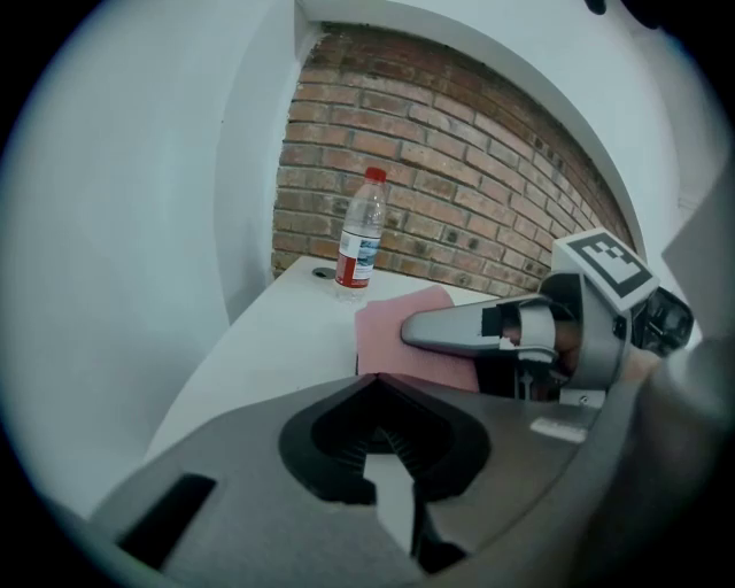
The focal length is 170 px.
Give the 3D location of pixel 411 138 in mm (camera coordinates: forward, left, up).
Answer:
(349, -99, 389)

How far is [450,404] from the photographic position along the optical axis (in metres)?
0.067

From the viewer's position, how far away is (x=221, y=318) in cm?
31.9

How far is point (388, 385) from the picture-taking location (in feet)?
0.305

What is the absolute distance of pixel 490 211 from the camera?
438mm

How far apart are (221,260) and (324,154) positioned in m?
0.348

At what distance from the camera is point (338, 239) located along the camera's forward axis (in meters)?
0.464

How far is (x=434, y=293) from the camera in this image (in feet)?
0.504

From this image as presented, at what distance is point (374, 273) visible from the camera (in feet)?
1.571

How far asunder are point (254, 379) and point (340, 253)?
215 mm

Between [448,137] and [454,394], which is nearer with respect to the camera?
[454,394]

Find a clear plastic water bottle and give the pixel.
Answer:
(358, 245)

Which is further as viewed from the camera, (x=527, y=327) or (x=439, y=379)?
(x=439, y=379)

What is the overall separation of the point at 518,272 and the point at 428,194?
45.4 cm

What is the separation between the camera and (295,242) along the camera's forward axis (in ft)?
1.514

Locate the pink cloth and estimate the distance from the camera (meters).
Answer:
[396, 334], 0.144 meters

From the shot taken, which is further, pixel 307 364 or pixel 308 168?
pixel 308 168

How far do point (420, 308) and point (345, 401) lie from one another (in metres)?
0.101

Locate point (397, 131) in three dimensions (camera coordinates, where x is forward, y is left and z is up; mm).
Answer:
(341, -63, 402)
